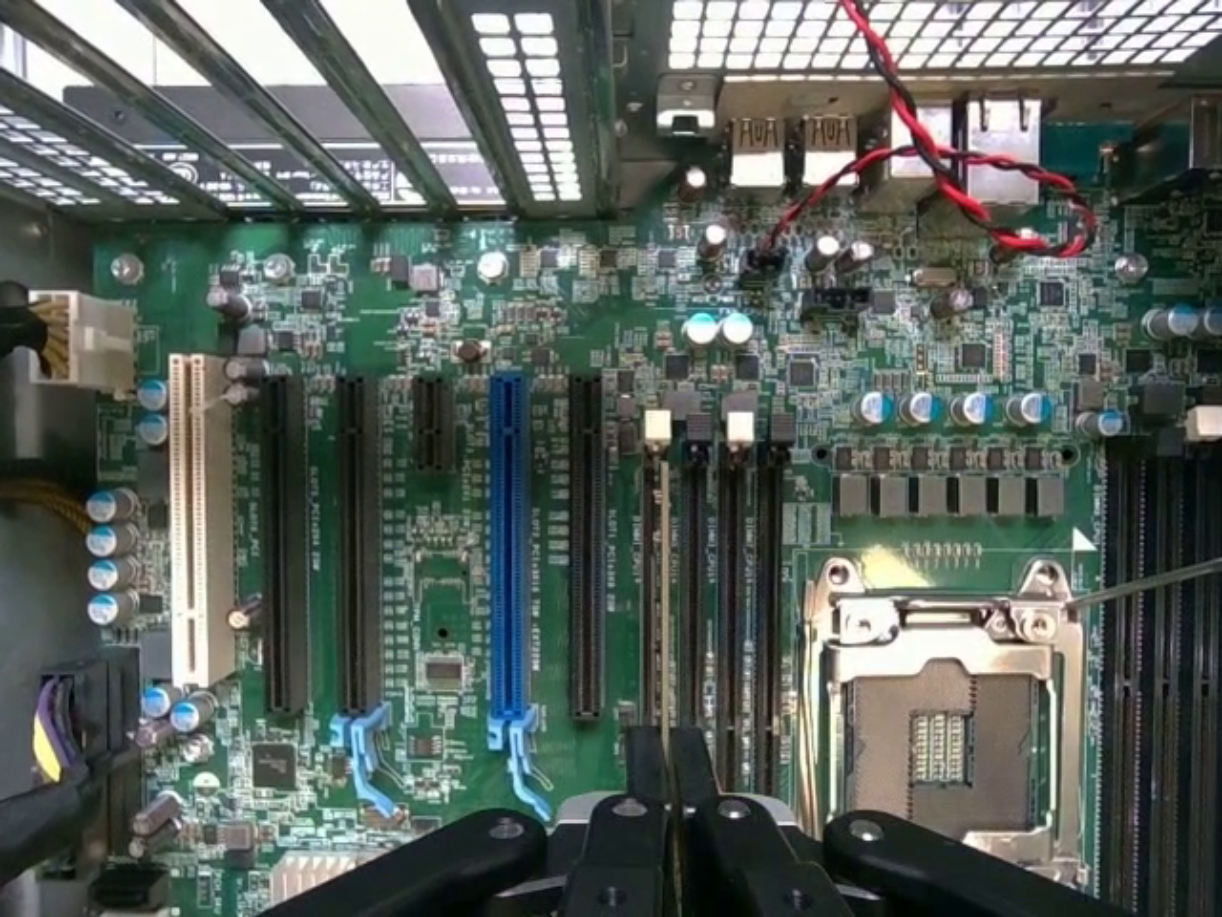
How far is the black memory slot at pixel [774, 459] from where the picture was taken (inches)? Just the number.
7.6

